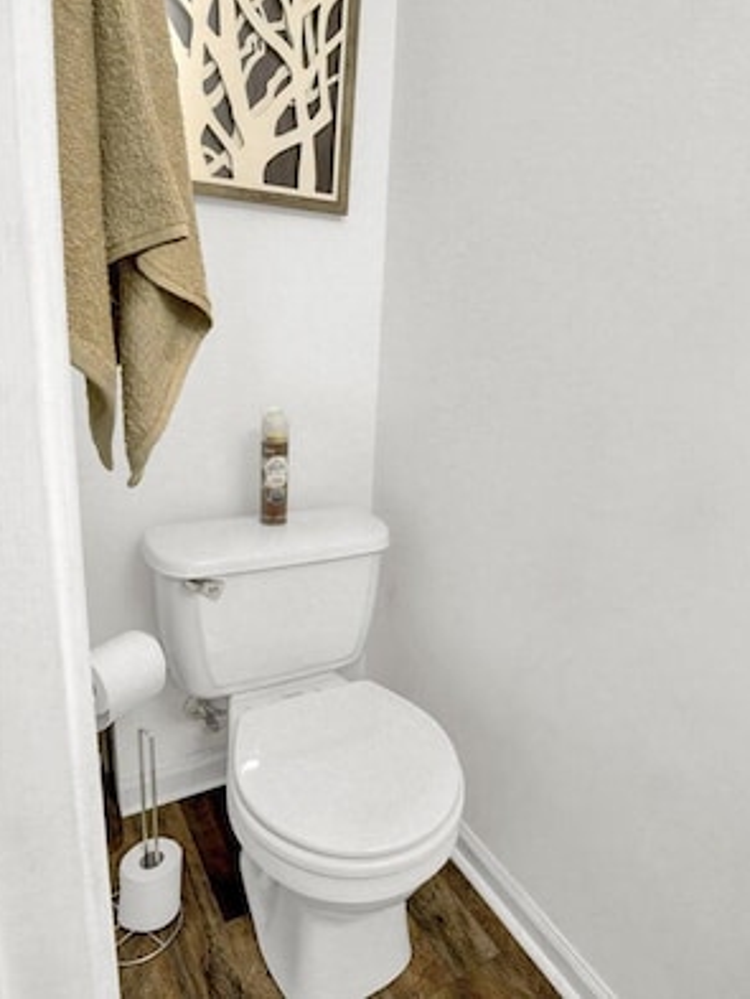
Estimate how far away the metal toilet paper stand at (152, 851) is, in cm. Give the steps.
Endpoints: (147, 730), (136, 964)
True span ≈ 41.4 cm
Span in the image = sqrt((147 - 136)^2 + (964 - 730)^2) = 234 px
Focal length ≈ 660 px
Distance from the camera = focal length * true span / span in the image = 660 * 41.4 / 234 = 116.8 cm
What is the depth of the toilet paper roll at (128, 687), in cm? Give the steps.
Endpoints: (153, 635), (97, 730)
True span ≈ 14.9 cm
Span in the image = sqrt((153 - 97)^2 + (730 - 635)^2) = 110 px
Distance from the camera = focal length * true span / span in the image = 660 * 14.9 / 110 = 89.4 cm
